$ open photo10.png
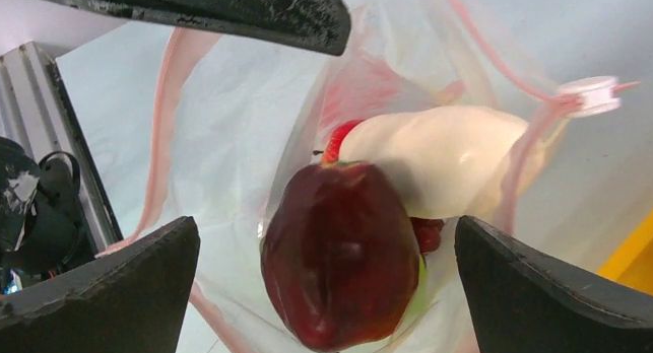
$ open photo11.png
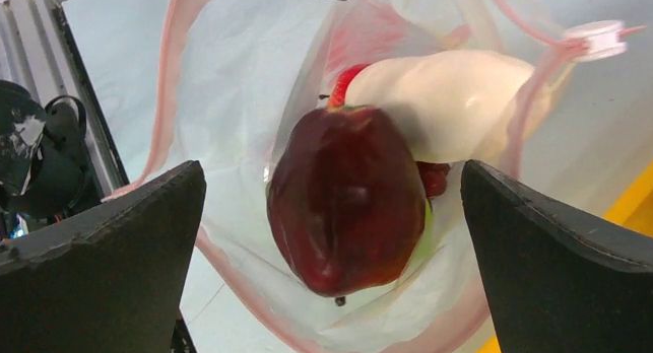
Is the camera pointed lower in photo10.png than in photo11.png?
no

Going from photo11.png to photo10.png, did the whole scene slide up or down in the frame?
down

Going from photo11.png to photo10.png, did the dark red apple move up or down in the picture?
down

